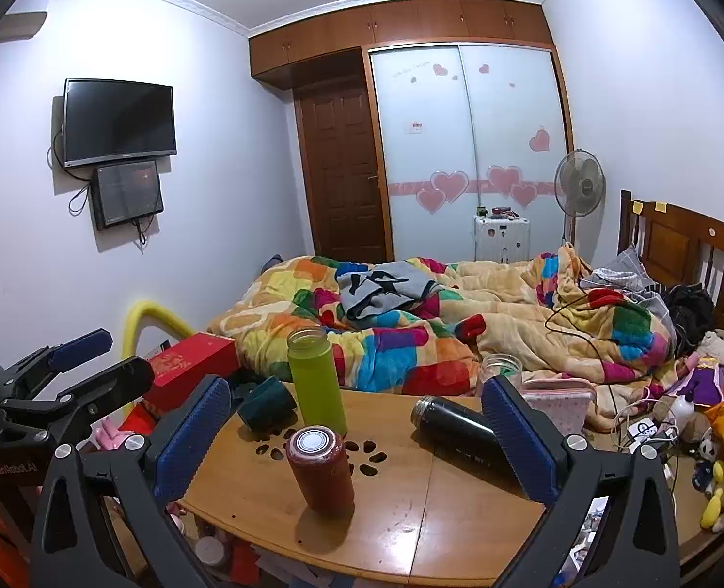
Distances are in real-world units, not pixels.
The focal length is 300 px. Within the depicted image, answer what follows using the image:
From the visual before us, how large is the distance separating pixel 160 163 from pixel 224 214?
0.649m

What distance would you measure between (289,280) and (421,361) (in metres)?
0.736

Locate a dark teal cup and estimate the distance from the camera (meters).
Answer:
(264,401), 0.445 meters

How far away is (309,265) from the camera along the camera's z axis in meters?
1.314

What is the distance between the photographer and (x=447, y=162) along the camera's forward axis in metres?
2.041

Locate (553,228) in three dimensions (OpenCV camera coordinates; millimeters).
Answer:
(1498, -512, 1963)

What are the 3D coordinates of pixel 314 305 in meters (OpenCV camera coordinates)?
(-0.184, 0.044, 1.163)

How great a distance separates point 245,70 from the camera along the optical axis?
6.254ft

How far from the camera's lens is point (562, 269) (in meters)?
0.880

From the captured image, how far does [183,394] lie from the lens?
0.599 m

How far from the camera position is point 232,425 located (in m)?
0.462

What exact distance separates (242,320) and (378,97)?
200.8 centimetres

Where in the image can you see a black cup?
(457, 431)

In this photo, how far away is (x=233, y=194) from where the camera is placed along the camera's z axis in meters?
1.962

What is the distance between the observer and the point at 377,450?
40.2 cm

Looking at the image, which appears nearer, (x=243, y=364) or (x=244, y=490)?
(x=244, y=490)

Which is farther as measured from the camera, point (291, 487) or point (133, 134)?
point (133, 134)

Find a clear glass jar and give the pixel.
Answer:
(501, 367)

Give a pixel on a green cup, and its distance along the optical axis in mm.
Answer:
[316,380], 379 mm

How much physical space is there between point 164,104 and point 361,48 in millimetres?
1540

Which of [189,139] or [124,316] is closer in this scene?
[124,316]
